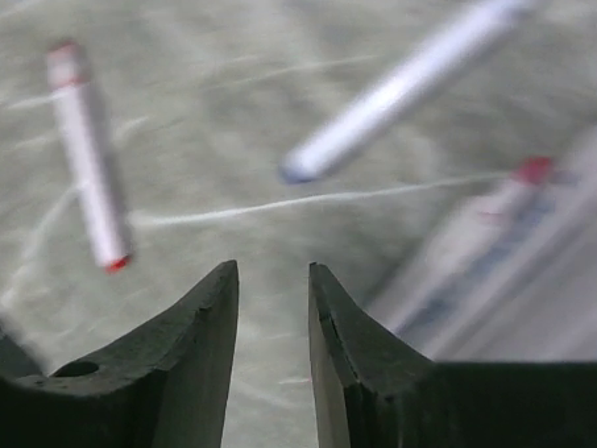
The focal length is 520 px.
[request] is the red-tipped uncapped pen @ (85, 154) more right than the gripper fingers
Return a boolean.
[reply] false
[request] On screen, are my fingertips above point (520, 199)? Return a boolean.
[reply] false
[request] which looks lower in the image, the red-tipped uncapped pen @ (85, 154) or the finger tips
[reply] the finger tips
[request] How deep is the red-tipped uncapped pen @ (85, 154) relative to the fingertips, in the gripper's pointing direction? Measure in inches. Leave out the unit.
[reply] 2.1
